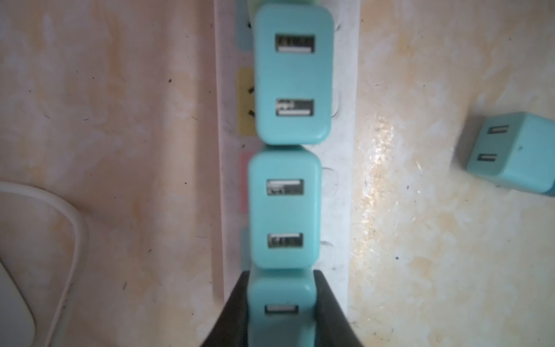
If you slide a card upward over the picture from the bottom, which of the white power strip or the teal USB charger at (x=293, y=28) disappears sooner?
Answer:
the white power strip
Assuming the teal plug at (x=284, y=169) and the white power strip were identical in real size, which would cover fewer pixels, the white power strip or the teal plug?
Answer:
the white power strip
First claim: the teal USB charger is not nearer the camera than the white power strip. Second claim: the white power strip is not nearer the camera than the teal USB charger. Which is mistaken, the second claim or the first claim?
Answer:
the first claim
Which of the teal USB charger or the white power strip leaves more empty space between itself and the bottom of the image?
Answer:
the teal USB charger
